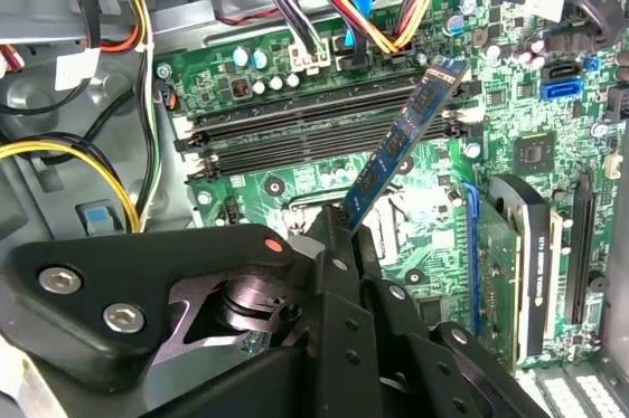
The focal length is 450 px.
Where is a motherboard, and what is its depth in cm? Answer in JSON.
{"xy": [491, 222], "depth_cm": 22.6}
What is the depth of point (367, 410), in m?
0.08
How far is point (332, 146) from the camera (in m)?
0.25
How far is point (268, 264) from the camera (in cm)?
11.1
